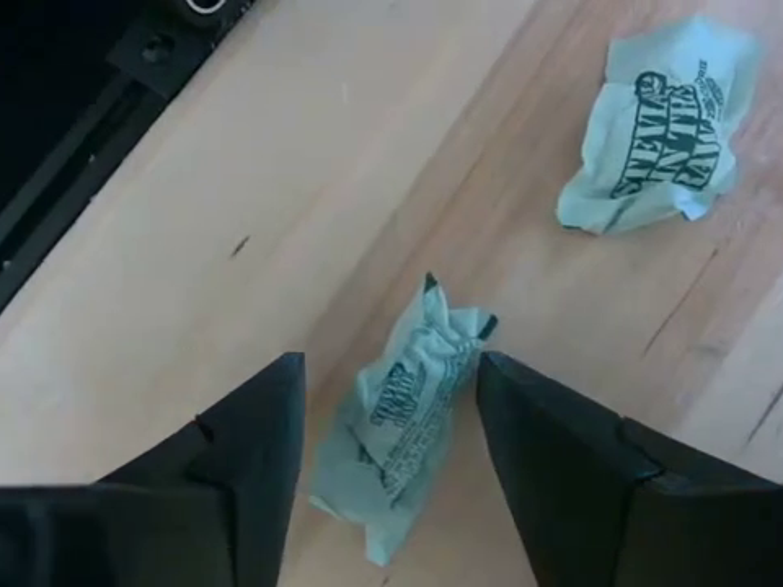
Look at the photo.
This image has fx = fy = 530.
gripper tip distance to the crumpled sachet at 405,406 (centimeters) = 1.2
